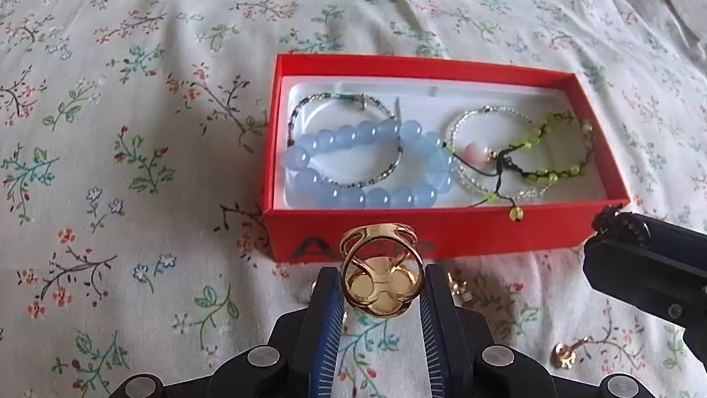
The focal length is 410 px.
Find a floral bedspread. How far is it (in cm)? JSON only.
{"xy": [113, 37], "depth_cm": 25.1}
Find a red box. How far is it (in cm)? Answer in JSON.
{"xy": [303, 234], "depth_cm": 17.4}
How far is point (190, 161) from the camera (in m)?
0.213
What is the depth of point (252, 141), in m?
0.234
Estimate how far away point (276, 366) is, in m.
0.076
